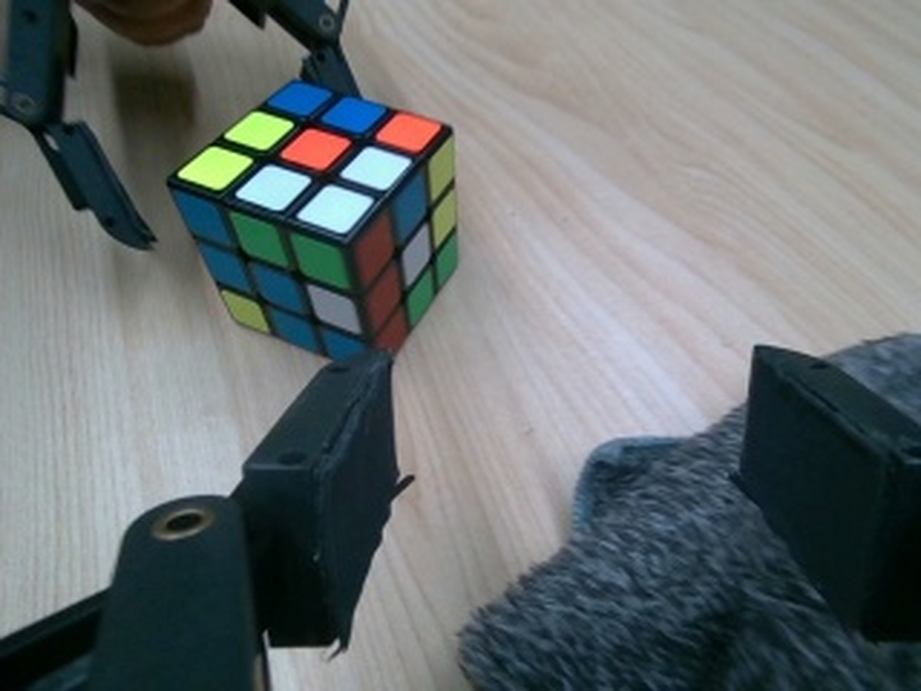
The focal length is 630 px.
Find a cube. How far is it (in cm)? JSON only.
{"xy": [318, 200], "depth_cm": 15.8}
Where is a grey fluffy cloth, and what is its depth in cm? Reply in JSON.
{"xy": [672, 603], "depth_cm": 12.8}
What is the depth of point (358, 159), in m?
0.17
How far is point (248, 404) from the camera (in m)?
0.19
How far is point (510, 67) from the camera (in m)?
0.31
